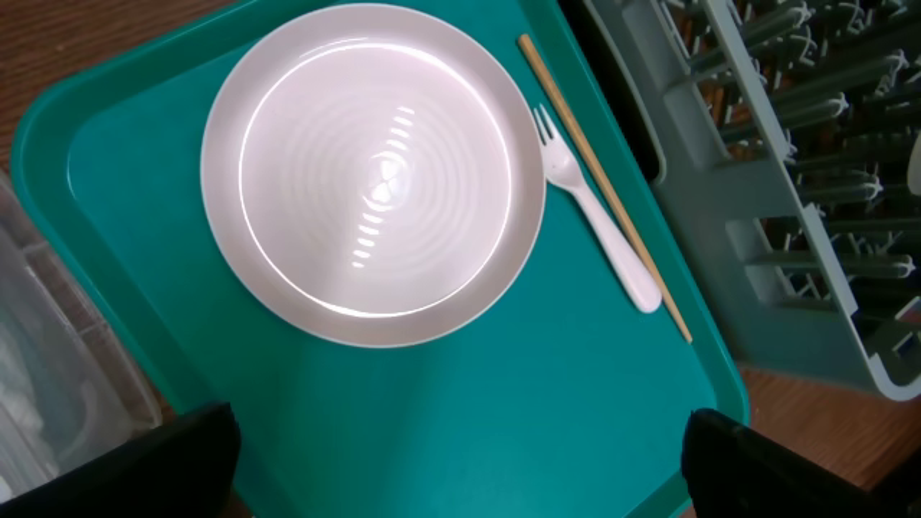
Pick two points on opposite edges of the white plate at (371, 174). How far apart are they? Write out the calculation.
Real span ≈ 18.4 cm
Edges: (205, 203), (538, 148)
Span in pixels = √((538 - 205)² + (203 - 148)²) = 338 px
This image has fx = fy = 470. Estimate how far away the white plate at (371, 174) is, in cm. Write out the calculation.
Distance = focal length · real span / span in pixels = 470 · 18.4 / 338 = 25.6 cm
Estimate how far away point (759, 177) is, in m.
0.24
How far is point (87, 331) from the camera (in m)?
0.23
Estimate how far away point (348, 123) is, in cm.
26.2
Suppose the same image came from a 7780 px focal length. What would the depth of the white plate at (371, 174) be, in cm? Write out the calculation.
Distance = focal length · real span / span in pixels = 7780 · 18.4 / 338 = 423.5 cm
